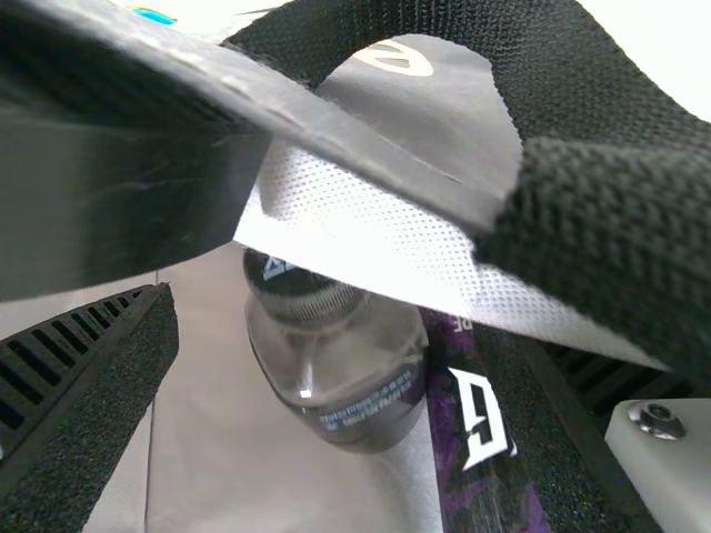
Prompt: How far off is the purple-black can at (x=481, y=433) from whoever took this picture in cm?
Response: Approx. 19.1cm.

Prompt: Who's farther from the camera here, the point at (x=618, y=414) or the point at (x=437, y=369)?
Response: The point at (x=437, y=369).

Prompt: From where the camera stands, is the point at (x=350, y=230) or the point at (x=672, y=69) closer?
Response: The point at (x=350, y=230).

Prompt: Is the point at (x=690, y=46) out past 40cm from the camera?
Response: No.

